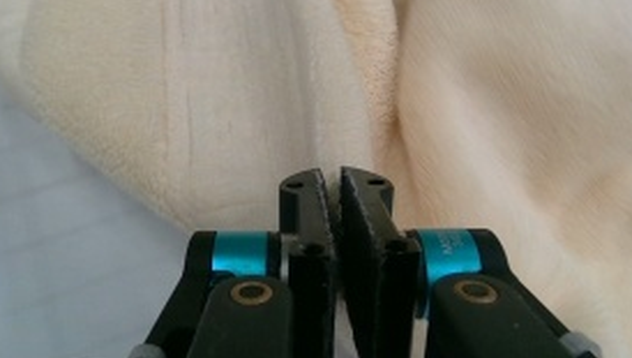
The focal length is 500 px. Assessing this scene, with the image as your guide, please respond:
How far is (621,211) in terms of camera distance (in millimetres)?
161

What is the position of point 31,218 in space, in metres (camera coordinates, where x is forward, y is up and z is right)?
(0.156, -0.013, -0.093)

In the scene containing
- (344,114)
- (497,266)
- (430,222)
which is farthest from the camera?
(430,222)

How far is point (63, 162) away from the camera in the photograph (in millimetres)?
167

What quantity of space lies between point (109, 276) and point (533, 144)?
0.444 ft

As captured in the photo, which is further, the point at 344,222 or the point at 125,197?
the point at 125,197

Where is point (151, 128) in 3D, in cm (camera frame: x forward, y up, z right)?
(12.5, 1.3, -4.2)

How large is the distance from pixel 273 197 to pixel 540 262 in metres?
0.079

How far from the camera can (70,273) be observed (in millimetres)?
150

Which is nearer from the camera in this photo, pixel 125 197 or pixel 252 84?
pixel 252 84

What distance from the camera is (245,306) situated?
0.068 meters

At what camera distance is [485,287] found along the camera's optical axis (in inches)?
2.93

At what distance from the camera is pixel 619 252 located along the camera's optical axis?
156mm

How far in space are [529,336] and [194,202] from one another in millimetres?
81

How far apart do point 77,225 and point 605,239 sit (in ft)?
0.541

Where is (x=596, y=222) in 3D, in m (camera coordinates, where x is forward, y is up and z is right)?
(0.159, -0.014, 0.085)

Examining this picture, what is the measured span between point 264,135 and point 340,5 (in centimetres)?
4.6

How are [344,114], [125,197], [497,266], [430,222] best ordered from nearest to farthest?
[497,266] → [344,114] → [430,222] → [125,197]

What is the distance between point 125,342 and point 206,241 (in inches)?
2.97

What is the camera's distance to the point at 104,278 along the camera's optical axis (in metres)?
0.150

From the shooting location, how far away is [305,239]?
8.5cm

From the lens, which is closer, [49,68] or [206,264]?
[206,264]

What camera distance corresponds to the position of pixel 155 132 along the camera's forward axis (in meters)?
0.124
